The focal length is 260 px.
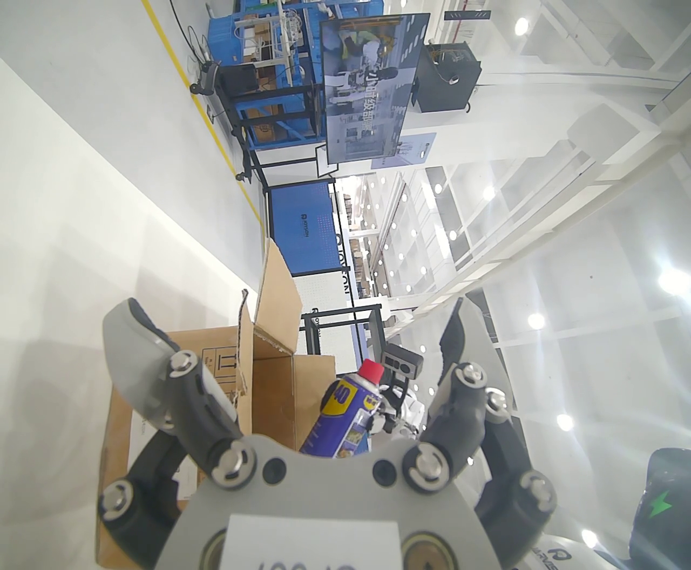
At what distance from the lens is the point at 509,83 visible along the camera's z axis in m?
2.974

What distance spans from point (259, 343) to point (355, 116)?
277.8 centimetres

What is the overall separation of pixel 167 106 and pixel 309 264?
2.309 m

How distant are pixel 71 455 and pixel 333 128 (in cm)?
300.0

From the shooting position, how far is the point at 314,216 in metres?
3.823

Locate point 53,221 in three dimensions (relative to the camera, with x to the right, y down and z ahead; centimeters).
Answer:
(-25.9, -6.4, 22.3)

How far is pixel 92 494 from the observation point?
0.216m

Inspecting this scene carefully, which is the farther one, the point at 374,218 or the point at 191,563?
the point at 374,218

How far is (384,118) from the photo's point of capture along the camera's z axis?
8.420 ft

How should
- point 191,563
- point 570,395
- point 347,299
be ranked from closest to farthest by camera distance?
point 191,563, point 347,299, point 570,395

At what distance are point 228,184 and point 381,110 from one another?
5.501ft

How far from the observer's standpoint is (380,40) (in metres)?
1.946

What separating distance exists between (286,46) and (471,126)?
2249mm

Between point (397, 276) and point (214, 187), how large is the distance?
4808 mm

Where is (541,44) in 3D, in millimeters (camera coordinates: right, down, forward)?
(2751, -3190, 2993)

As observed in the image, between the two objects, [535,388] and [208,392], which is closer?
[208,392]

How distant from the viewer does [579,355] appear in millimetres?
3986

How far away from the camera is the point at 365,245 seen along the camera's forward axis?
5.933 m

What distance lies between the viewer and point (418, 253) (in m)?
5.991

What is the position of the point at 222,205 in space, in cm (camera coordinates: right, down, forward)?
(-97.5, -75.8, 230.8)

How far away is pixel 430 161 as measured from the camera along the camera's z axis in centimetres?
355.8

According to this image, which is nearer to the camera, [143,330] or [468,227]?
[143,330]

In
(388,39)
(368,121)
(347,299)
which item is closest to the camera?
(388,39)
